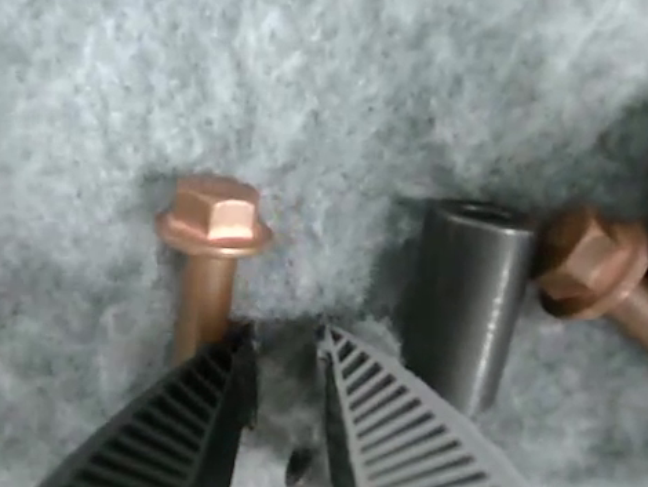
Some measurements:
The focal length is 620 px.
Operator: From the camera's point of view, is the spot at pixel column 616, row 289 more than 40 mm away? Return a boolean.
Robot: true
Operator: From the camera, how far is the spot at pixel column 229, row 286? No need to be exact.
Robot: 114 mm
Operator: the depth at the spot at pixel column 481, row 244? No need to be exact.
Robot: 99 mm
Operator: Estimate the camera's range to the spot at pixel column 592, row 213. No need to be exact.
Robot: 104 mm
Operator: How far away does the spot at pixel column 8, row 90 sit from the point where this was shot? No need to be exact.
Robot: 109 mm
